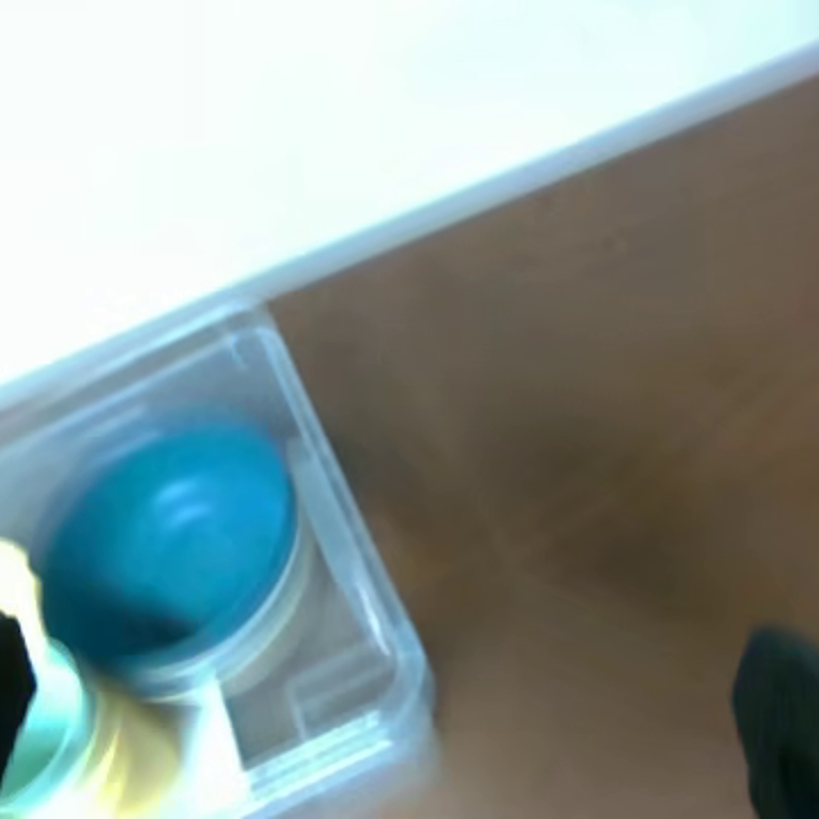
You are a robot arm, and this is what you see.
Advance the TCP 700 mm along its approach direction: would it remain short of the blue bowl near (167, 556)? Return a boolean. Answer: false
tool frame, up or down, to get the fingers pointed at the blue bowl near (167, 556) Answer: The gripper should go down.
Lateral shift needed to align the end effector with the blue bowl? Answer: Maybe 140 mm to the left.
